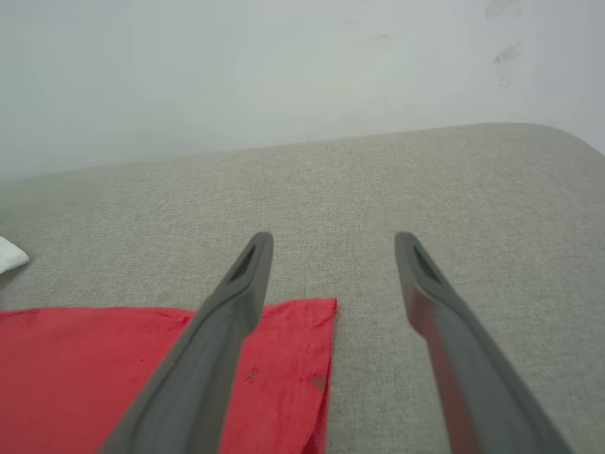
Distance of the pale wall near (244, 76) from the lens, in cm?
52.2 cm
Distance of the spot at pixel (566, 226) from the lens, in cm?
22.2 cm
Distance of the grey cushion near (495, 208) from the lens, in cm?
24.7 cm
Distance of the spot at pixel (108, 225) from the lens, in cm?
31.5 cm
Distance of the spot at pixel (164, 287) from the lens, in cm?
24.2 cm
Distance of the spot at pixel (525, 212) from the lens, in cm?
23.9 cm
